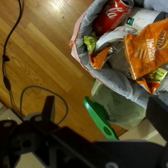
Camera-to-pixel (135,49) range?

In camera coordinates, pixel (135,49) has a depth of 44.0cm.

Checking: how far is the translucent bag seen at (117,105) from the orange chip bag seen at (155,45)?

The estimated distance from the orange chip bag seen at (155,45) to the translucent bag seen at (117,105) is 44.1cm.

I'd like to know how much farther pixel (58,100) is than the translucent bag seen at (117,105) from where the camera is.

Compared with the translucent bag seen at (117,105), pixel (58,100) is farther from the lens by 30.6cm.

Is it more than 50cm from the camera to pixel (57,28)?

yes

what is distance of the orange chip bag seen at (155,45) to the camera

In camera coordinates, the orange chip bag seen at (155,45) has a depth of 43.9cm.

